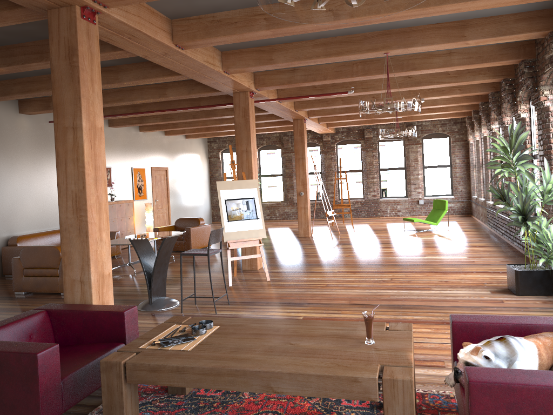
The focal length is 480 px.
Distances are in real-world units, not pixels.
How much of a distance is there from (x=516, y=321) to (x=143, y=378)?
225 centimetres

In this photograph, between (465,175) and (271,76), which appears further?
(465,175)

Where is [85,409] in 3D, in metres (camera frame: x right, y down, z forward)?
(-1.35, 1.57, 3.37)

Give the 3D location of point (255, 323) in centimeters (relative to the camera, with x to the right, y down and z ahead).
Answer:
(-15, 96, 333)

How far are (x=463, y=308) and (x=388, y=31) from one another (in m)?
3.51

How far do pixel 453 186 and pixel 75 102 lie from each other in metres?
14.4

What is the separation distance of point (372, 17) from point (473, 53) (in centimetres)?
558

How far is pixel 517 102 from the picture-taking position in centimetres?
832

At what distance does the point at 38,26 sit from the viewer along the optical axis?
17.6ft

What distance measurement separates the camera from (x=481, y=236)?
11.0 meters

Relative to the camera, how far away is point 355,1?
2.30 m

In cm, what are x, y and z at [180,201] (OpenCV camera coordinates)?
(-322, 55, 1597)

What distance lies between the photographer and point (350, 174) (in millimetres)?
17134

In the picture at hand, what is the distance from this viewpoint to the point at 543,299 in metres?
5.55

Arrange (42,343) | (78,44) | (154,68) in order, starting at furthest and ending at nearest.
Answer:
(154,68) > (78,44) > (42,343)

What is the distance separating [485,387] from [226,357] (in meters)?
1.35

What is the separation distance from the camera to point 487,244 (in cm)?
976

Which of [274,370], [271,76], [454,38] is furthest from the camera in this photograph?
[271,76]

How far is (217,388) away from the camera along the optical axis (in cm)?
257

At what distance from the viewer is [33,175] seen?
9822mm

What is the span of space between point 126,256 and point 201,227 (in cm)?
178

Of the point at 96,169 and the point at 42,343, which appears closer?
the point at 42,343

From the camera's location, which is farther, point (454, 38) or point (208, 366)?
point (454, 38)
